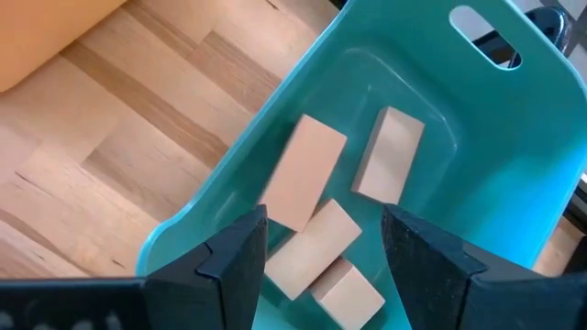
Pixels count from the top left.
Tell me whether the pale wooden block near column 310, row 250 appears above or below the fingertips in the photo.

In the photo, the pale wooden block near column 310, row 250 is below the fingertips.

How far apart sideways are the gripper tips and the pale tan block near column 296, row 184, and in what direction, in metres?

Probably 0.012 metres to the left.

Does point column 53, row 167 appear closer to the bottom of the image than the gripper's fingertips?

No.

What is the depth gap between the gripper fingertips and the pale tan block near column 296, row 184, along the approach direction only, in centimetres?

5.5 centimetres.

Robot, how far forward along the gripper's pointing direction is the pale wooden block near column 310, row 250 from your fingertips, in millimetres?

About 51 millimetres, forward only.

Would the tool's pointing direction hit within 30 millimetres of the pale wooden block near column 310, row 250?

No

